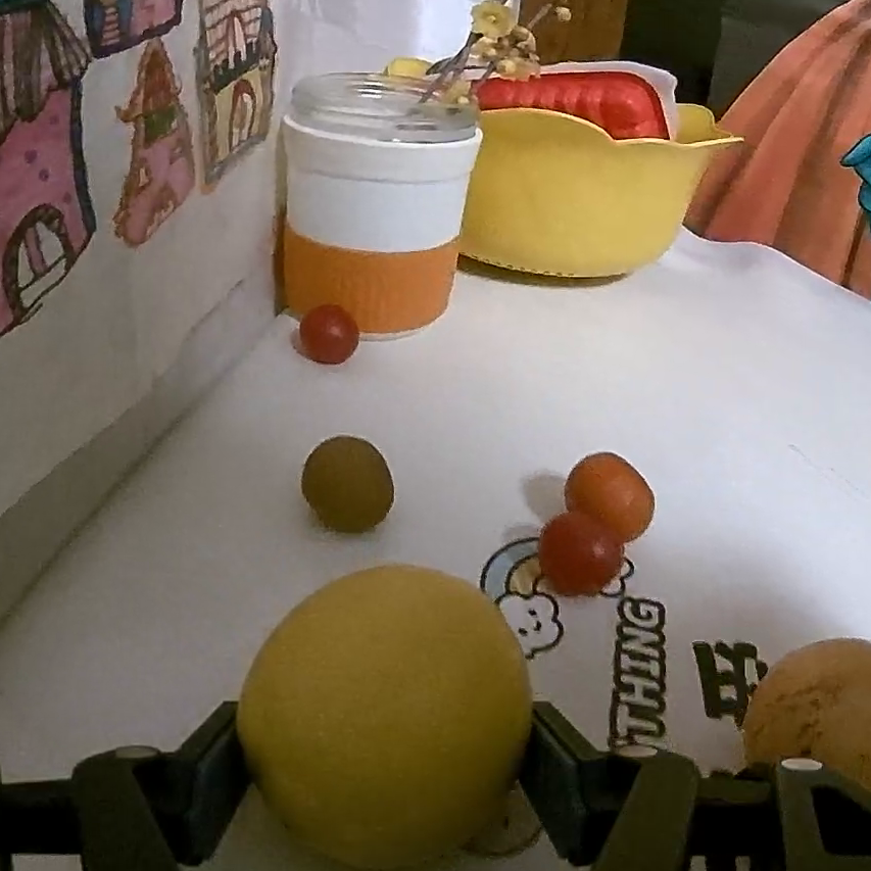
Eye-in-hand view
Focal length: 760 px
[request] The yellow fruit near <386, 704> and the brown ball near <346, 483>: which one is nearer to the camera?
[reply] The yellow fruit is nearer the lens.
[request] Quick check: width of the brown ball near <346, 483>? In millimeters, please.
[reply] 26 mm
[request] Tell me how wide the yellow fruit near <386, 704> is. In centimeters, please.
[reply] Around 5.2 cm across.
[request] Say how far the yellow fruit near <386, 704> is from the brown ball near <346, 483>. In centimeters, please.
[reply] Close to 11.1 cm.
